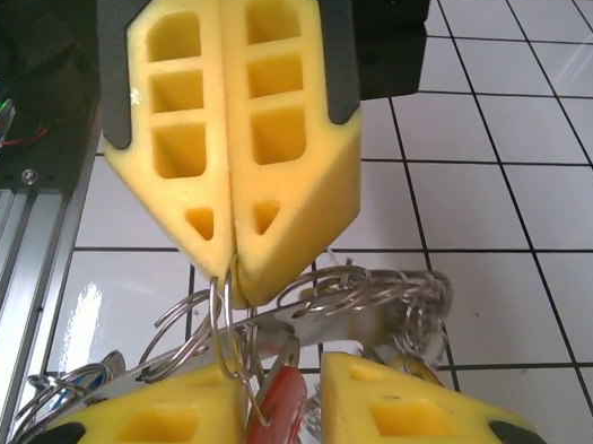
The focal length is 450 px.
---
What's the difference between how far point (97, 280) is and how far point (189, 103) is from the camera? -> It's 25.5 centimeters farther away.
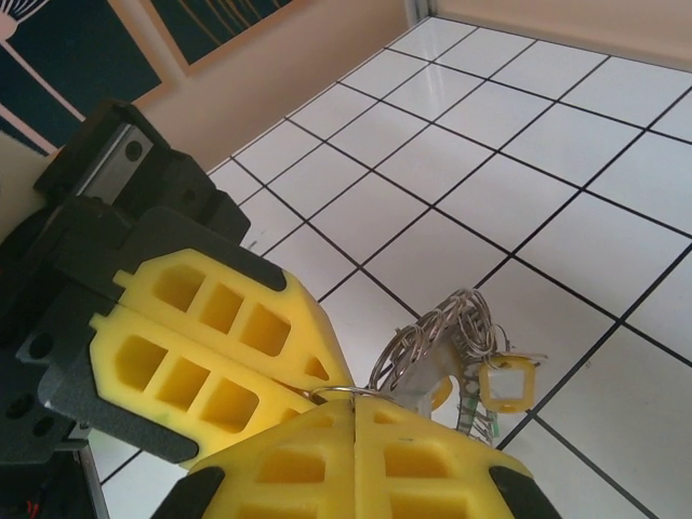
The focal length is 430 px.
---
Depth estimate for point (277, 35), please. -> Approximately 62.2 centimeters.
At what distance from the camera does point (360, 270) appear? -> Approximately 42.2 centimeters.
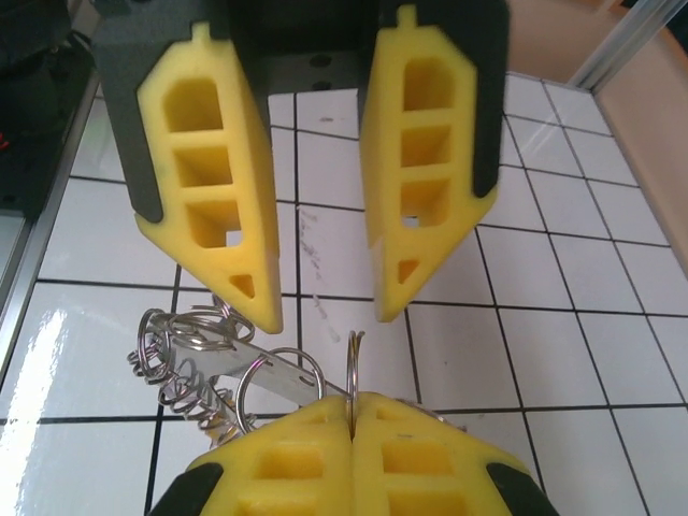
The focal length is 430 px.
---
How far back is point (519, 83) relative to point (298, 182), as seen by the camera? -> Point (519, 83) is farther by 22.3 centimeters.
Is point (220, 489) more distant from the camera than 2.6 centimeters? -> Yes
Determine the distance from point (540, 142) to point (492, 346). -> About 34.0 centimeters.
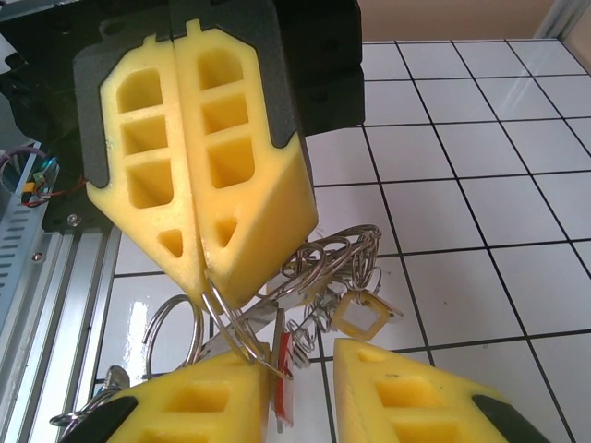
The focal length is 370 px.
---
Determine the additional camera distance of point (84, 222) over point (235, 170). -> Around 30.3 centimeters, I think.
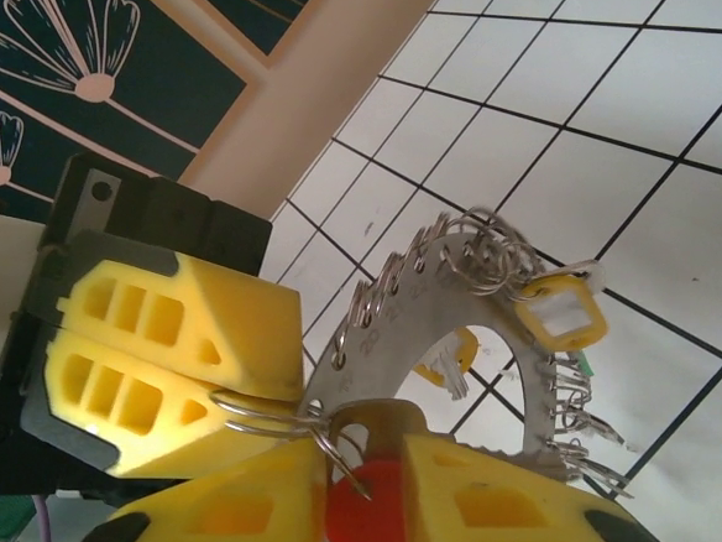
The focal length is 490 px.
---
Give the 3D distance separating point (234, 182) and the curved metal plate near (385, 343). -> 59.7 centimeters
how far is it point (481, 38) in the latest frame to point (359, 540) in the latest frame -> 55.3 centimeters or so.
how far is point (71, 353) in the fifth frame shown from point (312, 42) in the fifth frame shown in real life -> Somewhere around 61.3 centimeters.
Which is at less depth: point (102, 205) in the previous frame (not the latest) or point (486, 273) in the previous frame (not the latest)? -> It looks like point (102, 205) in the previous frame (not the latest) is nearer.
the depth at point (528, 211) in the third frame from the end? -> Roughly 51.1 centimeters from the viewpoint.
